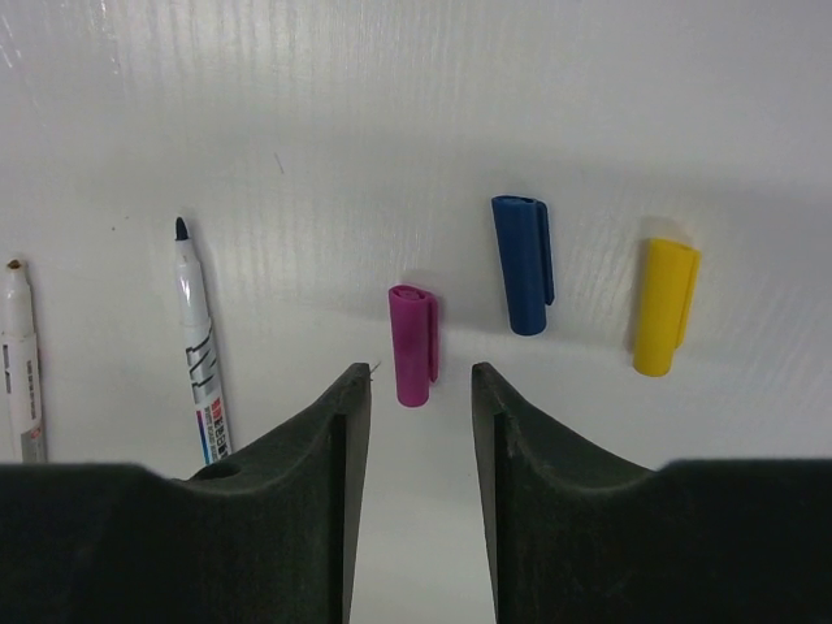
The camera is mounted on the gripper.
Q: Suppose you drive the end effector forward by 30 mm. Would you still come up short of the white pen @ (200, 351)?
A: Nope.
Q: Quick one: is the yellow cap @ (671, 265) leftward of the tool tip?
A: Nope.
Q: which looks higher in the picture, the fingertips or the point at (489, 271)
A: The point at (489, 271).
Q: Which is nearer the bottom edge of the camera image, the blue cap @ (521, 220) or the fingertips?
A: The fingertips.
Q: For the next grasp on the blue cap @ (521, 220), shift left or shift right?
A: Right.
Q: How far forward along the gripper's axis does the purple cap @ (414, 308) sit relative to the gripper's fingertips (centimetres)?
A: 1.7 cm.
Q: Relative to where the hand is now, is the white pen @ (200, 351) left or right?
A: Left.
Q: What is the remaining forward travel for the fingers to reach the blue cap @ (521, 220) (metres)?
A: 0.024 m.
